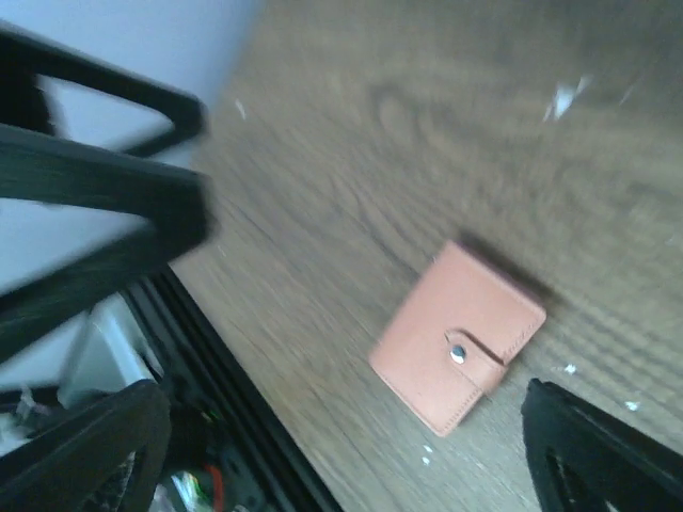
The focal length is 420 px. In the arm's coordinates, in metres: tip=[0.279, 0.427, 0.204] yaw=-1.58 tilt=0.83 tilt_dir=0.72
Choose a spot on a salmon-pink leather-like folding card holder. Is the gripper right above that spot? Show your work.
Salmon-pink leather-like folding card holder: pixel (446, 349)
Spot straight below the gripper: (539, 351)
Error right in the image ≈ -0.049 m
Error up in the image ≈ 0.001 m
Image right, in the arm's axes = (cos(yaw), sin(yaw)) = (cos(-1.58), sin(-1.58)) = (-0.009, -1.000)
Image up, in the arm's axes = (-sin(yaw), cos(yaw)) = (1.000, -0.009)
Move = error right · image right + error up · image up = -0.049 · (-0.009, -1.000) + 0.001 · (1.000, -0.009) = (0.001, 0.049) m
Goal = tip + move = (0.279, 0.427) + (0.001, 0.049) = (0.280, 0.476) m
Length of the move = √(0.001² + 0.049²) = 0.049 m
Lined up (within 0.02 m)? 0.049 ≥ 0.02, so no
